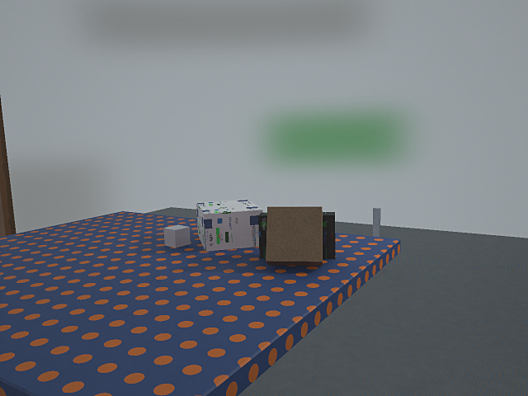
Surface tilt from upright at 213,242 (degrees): 0
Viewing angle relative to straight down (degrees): 81
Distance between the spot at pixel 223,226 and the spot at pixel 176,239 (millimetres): 106
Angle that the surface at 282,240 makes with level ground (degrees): 63
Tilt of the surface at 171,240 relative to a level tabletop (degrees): 90
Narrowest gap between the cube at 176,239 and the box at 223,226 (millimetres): 23
